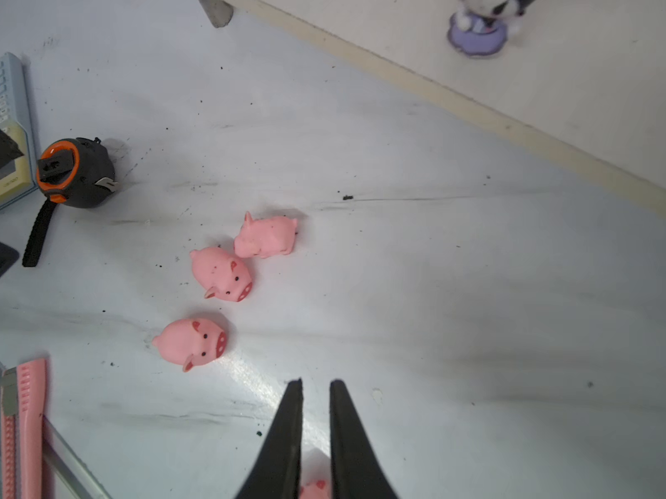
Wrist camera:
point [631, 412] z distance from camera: 0.183 m
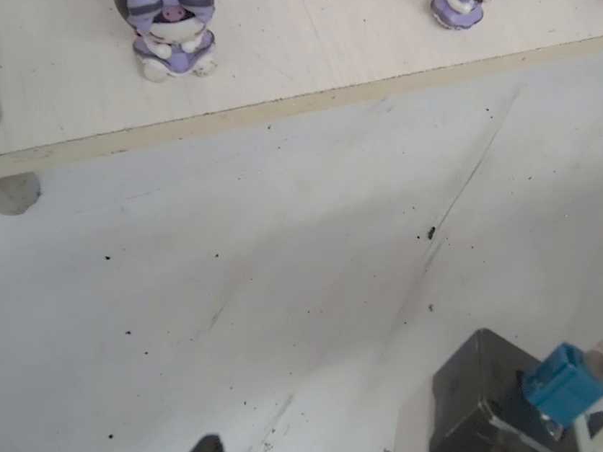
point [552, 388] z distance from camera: 0.122 m
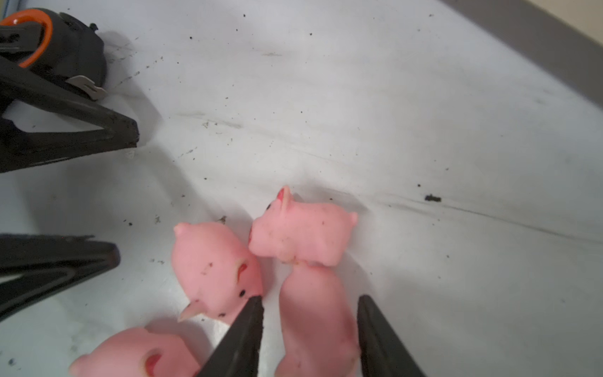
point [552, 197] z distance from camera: 0.117 m
